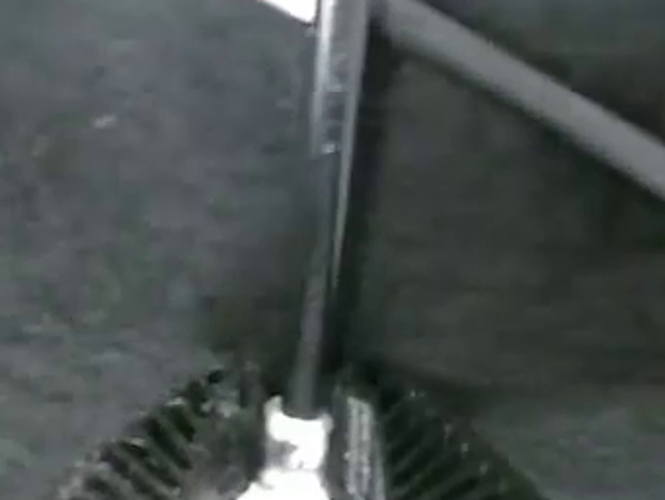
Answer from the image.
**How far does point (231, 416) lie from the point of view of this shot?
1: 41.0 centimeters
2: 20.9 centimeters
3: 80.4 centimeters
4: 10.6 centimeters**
4

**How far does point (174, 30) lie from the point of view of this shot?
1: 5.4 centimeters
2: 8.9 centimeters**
2

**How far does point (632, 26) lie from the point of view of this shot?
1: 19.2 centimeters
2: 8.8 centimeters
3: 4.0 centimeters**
2

